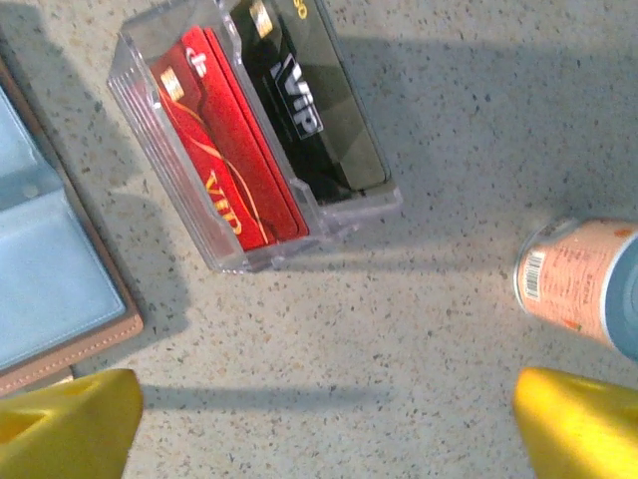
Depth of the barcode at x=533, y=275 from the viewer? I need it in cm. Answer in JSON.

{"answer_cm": 23.4}

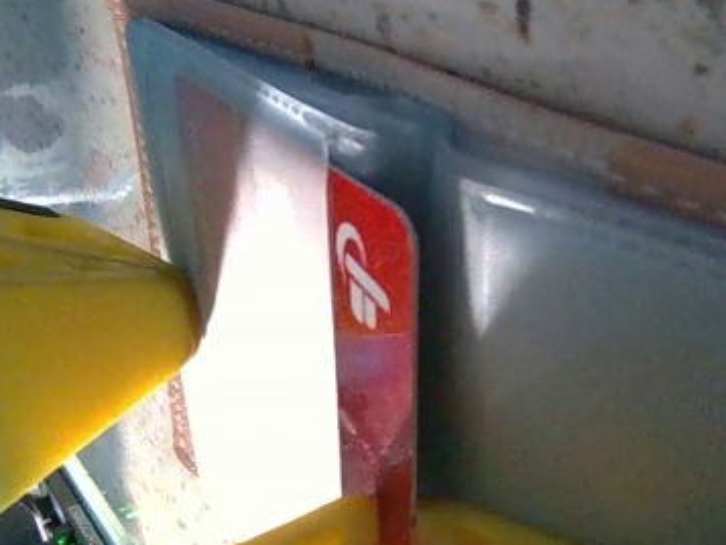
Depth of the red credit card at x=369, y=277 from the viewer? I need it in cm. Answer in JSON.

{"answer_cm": 7.9}

